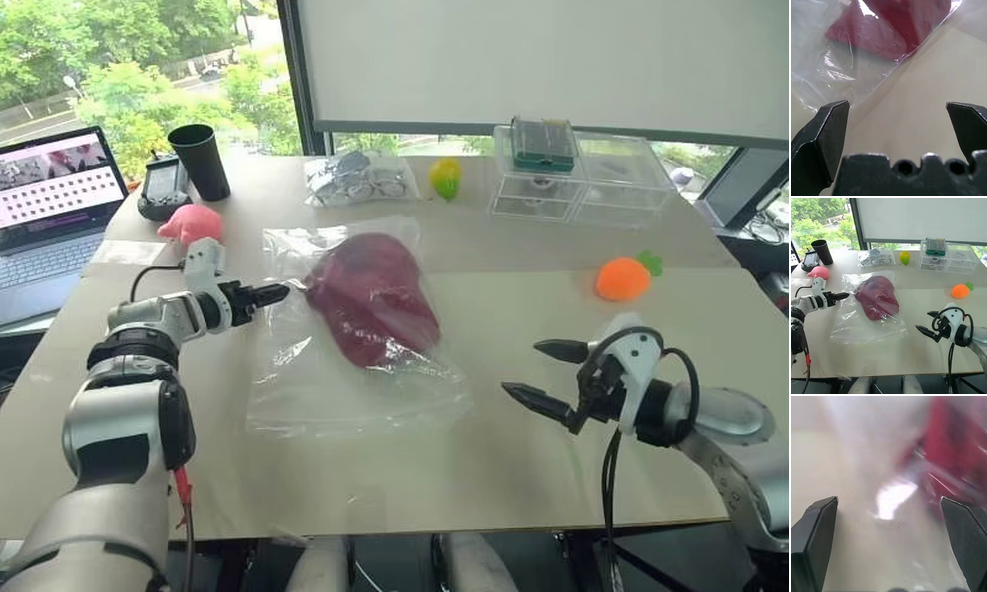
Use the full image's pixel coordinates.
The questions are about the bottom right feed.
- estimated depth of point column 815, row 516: 7.0 centimetres.
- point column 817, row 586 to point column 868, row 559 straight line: 3.4 centimetres.
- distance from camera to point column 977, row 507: 8.0 centimetres.
